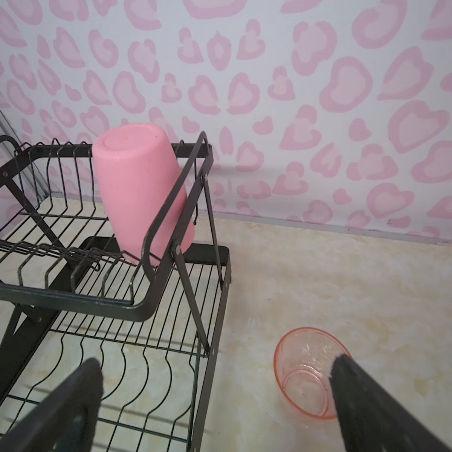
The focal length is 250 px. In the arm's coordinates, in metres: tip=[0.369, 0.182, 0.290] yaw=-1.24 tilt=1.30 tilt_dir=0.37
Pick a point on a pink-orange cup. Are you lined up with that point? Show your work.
Pink-orange cup: pixel (305, 372)
Spot straight below the gripper: below the image
Offset right in the image: about 0.087 m
Offset up in the image: about 0.094 m
Image right, in the arm's axes = (cos(yaw), sin(yaw)) = (cos(-1.24), sin(-1.24)) = (0.325, -0.946)
Image up, in the arm's axes = (-sin(yaw), cos(yaw)) = (0.946, 0.325)
Move = offset right * image right + offset up * image up = 0.087 * (0.325, -0.946) + 0.094 * (0.946, 0.325) = (0.117, -0.052) m
Goal = tip + move = (0.369, 0.182) + (0.117, -0.052) = (0.486, 0.130) m
Distance to move = sqrt(0.117^2 + (-0.052)^2) = 0.128 m
Lined up (within 0.02 m)? 0.128 >= 0.02, so no
